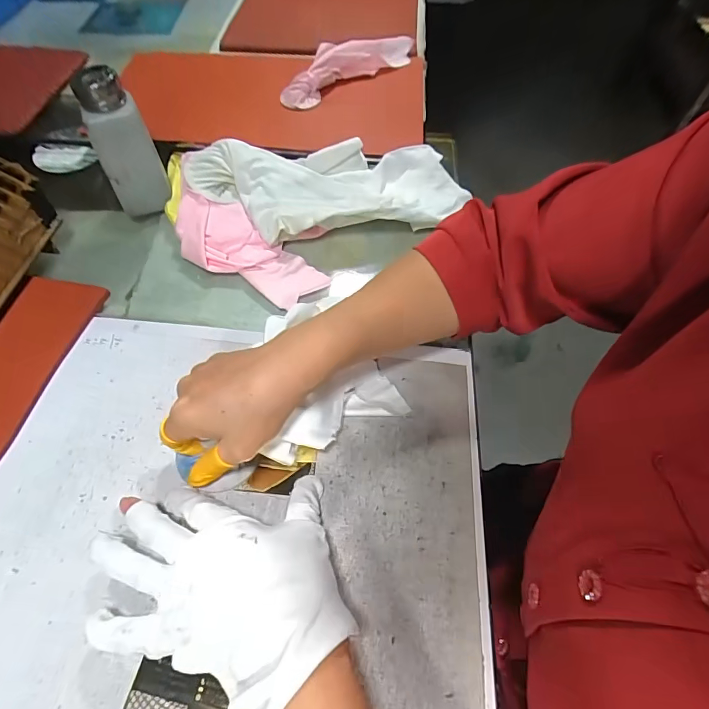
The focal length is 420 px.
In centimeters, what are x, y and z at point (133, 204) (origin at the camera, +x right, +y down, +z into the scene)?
(-23.6, -15.9, 44.0)

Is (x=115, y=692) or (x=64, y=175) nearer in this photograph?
(x=115, y=692)

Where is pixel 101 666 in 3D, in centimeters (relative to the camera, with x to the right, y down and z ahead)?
(-14.9, 18.3, 23.6)

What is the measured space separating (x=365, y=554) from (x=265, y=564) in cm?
8.3

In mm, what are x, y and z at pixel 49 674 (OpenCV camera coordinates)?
(-178, 186, 233)

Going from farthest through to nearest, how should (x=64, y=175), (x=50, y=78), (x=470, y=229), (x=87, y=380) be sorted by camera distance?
(x=50, y=78)
(x=64, y=175)
(x=87, y=380)
(x=470, y=229)

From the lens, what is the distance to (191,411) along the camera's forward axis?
25.5 cm

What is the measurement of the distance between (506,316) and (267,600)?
24.5 centimetres

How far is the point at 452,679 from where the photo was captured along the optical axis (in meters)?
0.240

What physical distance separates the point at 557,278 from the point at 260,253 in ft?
0.886

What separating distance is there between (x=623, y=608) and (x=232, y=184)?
0.460 m

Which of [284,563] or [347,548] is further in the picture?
[347,548]

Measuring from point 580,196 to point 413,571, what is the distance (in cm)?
25.2

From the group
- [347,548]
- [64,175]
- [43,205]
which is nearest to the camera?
[347,548]

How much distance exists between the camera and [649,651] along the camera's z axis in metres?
0.148

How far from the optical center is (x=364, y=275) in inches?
16.46

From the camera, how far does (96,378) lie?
1.123 feet

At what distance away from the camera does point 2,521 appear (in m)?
0.277

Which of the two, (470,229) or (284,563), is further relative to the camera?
(470,229)

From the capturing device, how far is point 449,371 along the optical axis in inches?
13.88

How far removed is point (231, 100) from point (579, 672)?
0.800 metres

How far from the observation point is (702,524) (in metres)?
0.152

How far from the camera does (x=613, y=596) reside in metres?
0.167
